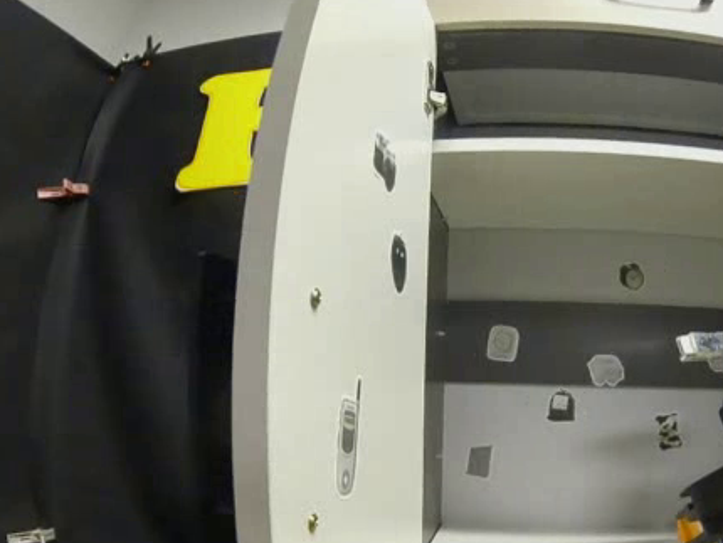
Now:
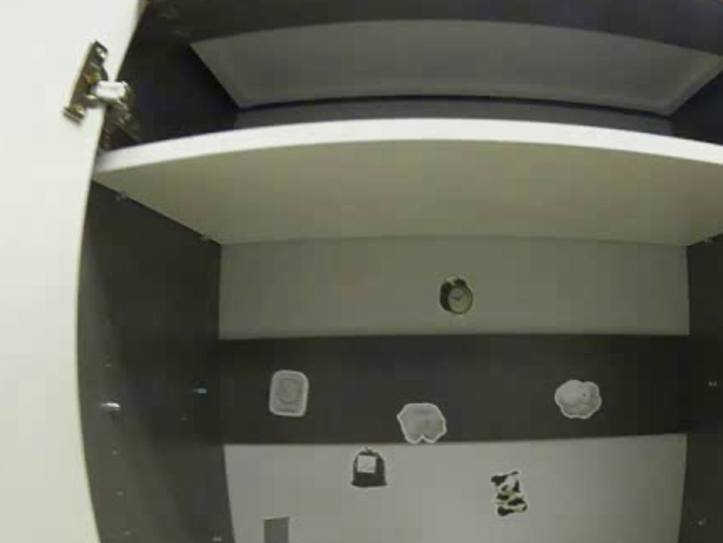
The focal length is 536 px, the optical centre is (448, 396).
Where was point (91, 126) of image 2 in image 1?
[430, 118]
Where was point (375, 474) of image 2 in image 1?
[566, 411]
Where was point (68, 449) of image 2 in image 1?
[415, 323]
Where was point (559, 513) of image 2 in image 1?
[706, 449]
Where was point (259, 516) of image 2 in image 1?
[467, 445]
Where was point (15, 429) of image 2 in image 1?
[404, 293]
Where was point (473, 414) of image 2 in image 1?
[642, 367]
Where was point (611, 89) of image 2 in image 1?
out of view
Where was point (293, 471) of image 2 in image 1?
[499, 407]
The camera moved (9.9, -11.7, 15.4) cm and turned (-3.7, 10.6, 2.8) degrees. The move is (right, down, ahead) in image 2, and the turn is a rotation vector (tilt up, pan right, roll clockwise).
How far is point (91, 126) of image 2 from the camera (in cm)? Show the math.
In image 1: (430, 118)
Lens distortion: too large to triangulate
Depth ≈ 22.0 cm
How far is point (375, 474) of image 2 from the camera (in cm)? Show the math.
In image 1: (566, 411)
Lens distortion: too large to triangulate
Depth ≈ 53.7 cm
